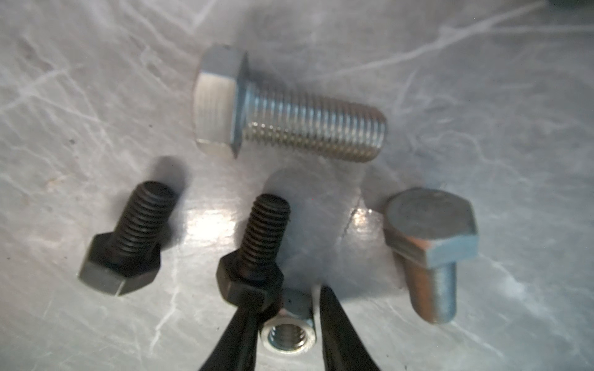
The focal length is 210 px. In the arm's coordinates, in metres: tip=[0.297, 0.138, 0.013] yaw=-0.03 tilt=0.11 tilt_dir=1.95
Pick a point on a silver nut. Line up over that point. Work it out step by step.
Silver nut: at (288, 334)
Where the gripper would land: (288, 298)
Gap right in the picture ≈ 0.000 m
Gap up in the picture ≈ -0.007 m
Picture right, in the arm's axes = (cos(yaw), sin(yaw)) = (cos(-0.03), sin(-0.03)) = (1.000, -0.030)
Picture up, in the arm's axes = (-sin(yaw), cos(yaw)) = (0.030, 1.000)
Move = gap right · picture right + gap up · picture up = 0.000 · (1.000, -0.030) + (-0.007) · (0.030, 1.000) = (0.000, -0.007) m
Goal = tip + move = (0.297, 0.138) + (0.000, -0.007) = (0.297, 0.131) m
Length of the move = √(0.000² + (-0.007)²) = 0.007 m
Already lined up (within 0.02 m)? 0.007 < 0.02, so yes
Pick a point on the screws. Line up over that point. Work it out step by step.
Screws: at (290, 112)
Where the gripper would land: (288, 298)
Gap right in the picture ≈ 0.001 m
Gap up in the picture ≈ 0.077 m
Picture right, in the arm's axes = (cos(yaw), sin(yaw)) = (cos(-0.03), sin(-0.03)) = (1.000, -0.030)
Picture up, in the arm's axes = (-sin(yaw), cos(yaw)) = (0.030, 1.000)
Move = gap right · picture right + gap up · picture up = 0.001 · (1.000, -0.030) + 0.077 · (0.030, 1.000) = (0.003, 0.077) m
Goal = tip + move = (0.297, 0.138) + (0.003, 0.077) = (0.300, 0.215) m
Length of the move = √(0.003² + 0.077²) = 0.077 m
Already lined up (within 0.02 m)? 0.077 ≥ 0.02, so no
